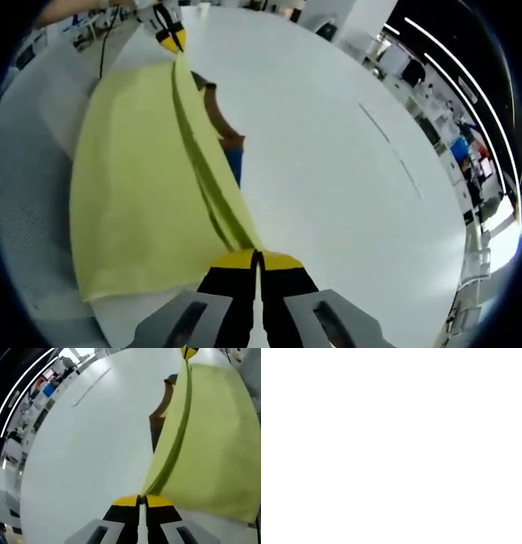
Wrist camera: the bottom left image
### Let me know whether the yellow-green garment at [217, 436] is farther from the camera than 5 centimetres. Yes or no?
Yes.

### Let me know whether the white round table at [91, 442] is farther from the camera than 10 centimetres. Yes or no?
Yes.

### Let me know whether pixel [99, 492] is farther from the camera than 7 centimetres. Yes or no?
Yes.

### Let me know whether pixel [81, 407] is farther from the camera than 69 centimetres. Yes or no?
No.

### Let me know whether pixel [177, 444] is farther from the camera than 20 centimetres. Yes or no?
No.

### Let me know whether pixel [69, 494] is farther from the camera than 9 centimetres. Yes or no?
Yes.

